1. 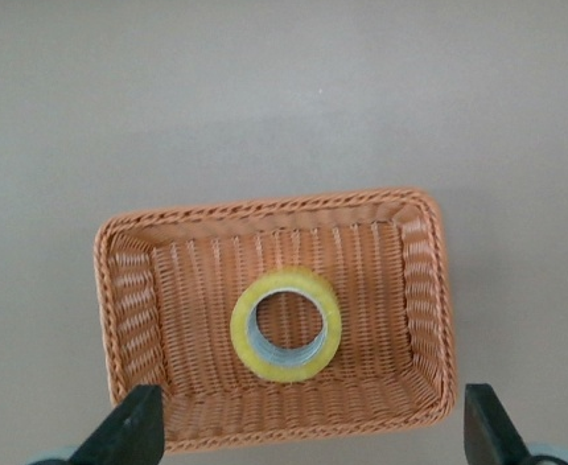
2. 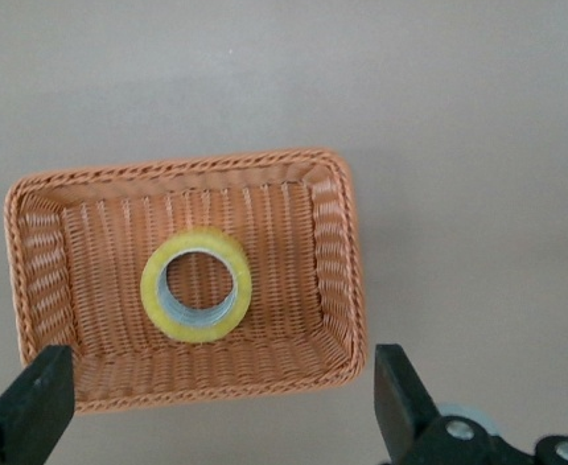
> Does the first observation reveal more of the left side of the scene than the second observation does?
yes
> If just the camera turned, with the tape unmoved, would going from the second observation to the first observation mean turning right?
no
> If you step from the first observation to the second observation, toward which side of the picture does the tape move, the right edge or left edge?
left edge
